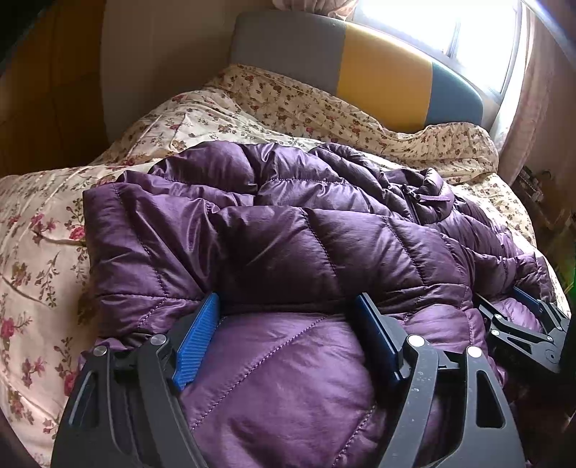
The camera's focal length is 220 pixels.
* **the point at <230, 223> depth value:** 109 mm.
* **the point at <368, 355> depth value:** 82 mm.
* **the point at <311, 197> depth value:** 140 mm.
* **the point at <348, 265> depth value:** 108 mm.
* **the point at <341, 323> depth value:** 100 mm.
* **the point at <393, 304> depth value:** 108 mm.
